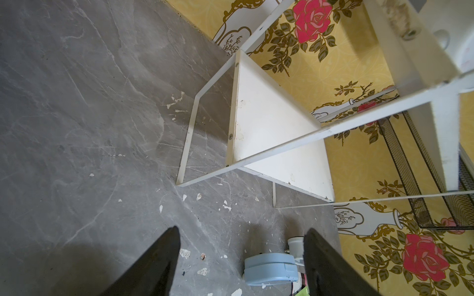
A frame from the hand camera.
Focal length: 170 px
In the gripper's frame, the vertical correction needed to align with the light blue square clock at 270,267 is 8.9 in down.
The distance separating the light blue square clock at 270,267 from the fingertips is 10.1 in.
